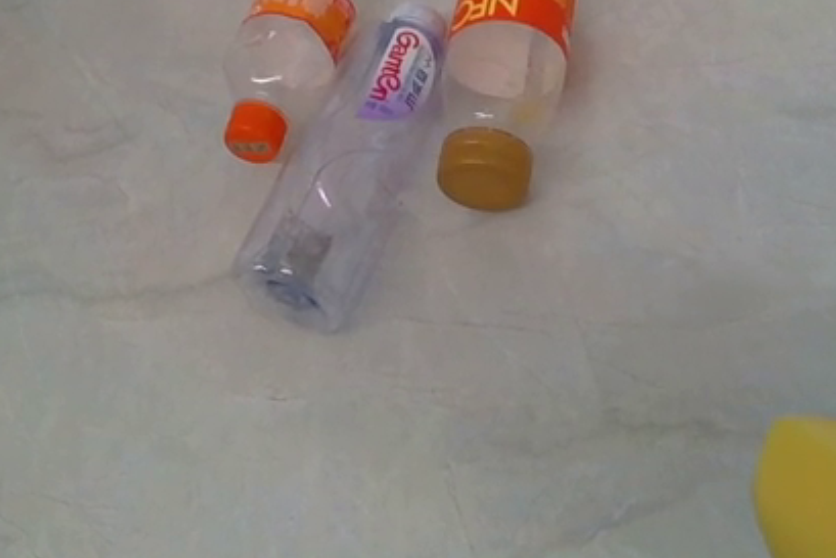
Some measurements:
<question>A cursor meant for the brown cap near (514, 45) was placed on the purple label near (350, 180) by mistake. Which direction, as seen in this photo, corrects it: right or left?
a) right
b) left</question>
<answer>a</answer>
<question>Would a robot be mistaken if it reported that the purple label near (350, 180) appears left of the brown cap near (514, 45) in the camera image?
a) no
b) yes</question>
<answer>a</answer>
